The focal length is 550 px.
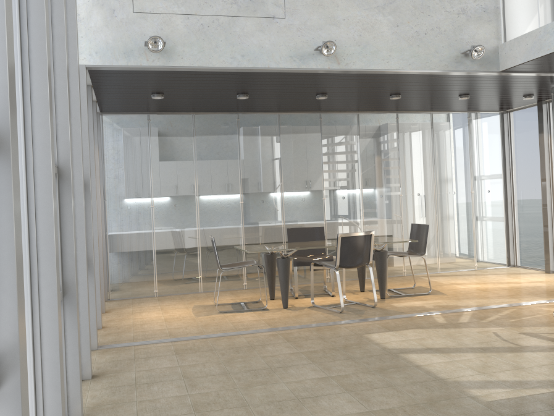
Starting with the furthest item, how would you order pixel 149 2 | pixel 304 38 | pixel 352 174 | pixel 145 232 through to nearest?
pixel 352 174, pixel 145 232, pixel 304 38, pixel 149 2

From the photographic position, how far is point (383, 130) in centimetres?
895

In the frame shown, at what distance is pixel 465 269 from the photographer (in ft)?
30.7

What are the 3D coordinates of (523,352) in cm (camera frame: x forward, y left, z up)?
(459, -203, -118)

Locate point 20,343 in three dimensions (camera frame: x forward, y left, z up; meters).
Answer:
(1.64, 0.77, -0.41)

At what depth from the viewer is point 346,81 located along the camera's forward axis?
6.43 meters

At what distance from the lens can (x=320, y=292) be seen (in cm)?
781

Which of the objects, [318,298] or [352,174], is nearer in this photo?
[318,298]

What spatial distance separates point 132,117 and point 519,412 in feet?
20.7

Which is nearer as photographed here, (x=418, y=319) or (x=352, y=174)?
(x=418, y=319)

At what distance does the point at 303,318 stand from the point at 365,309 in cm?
84

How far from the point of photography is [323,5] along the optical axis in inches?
227

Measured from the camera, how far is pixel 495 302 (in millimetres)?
6643

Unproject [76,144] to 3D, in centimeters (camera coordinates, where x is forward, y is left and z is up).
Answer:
(425, 157, 49)

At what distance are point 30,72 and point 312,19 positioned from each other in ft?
12.6

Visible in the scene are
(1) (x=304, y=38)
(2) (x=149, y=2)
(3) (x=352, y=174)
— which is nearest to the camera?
(2) (x=149, y=2)

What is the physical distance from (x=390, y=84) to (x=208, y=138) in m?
2.88

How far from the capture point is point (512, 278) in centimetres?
838

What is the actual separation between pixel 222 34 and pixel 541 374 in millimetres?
4096

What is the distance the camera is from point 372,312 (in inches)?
250

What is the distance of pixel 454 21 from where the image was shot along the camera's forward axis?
617cm

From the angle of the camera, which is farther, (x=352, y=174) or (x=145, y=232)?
(x=352, y=174)

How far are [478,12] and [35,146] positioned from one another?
5437mm
